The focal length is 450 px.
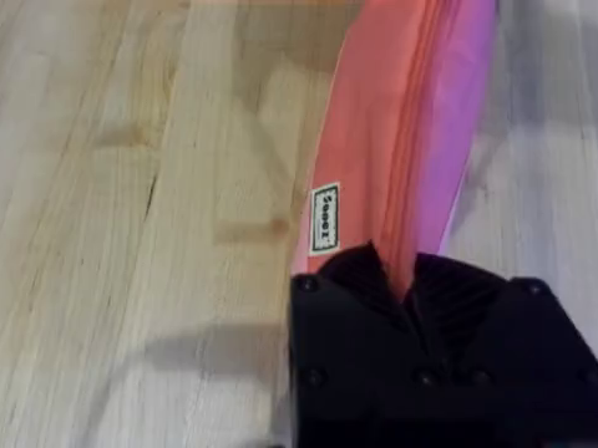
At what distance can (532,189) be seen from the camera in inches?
11.42

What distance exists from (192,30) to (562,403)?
0.328 m

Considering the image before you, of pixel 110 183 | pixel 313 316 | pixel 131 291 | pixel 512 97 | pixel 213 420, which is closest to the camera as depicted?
pixel 313 316

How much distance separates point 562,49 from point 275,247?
247 millimetres

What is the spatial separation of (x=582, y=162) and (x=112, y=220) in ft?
0.988

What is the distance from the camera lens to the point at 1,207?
0.288 meters

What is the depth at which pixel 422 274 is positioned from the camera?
0.167 meters

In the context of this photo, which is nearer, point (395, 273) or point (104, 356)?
point (395, 273)

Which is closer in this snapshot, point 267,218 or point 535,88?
point 267,218

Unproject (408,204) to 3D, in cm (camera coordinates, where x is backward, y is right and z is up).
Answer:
(-18.6, 4.4, 0.8)

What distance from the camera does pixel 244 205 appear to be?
28.7 centimetres

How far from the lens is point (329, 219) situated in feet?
0.720

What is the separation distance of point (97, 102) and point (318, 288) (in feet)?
0.796

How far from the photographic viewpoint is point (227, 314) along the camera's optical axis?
10.36 inches

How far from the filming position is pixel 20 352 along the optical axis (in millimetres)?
256

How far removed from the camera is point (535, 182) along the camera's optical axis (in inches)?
11.48

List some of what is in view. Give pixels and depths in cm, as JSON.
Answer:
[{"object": "fabric", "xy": [398, 125], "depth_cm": 19.6}]

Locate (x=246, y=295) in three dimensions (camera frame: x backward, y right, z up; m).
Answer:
(-0.267, -0.031, -0.042)
